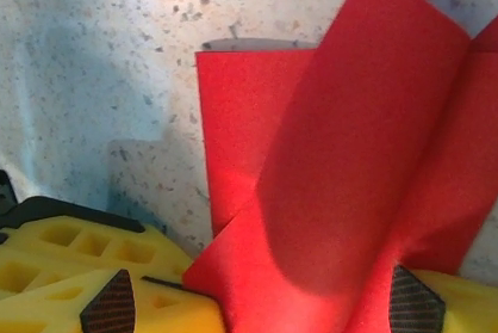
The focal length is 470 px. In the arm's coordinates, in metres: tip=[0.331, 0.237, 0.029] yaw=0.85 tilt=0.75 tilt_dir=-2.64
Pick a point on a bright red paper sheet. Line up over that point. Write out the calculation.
Bright red paper sheet: at (363, 153)
Going straight down, the gripper lands at: (290, 273)
Error right in the image ≈ 0.016 m
Error up in the image ≈ 0.029 m
Image right, in the arm's axes = (cos(yaw), sin(yaw)) = (cos(0.85), sin(0.85)) = (0.660, 0.751)
Image up, in the arm's axes = (-sin(yaw), cos(yaw)) = (-0.751, 0.660)
Move = error right × image right + error up × image up = 0.016 × (0.660, 0.751) + 0.029 × (-0.751, 0.660) = (-0.011, 0.031) m
New position = tip + move = (0.331, 0.237) + (-0.011, 0.031) = (0.320, 0.268) m
Length of the move = √((-0.011)² + 0.031²) = 0.033 m
Lined up before the move (within 0.02 m)? 0.033 ≥ 0.02, so no
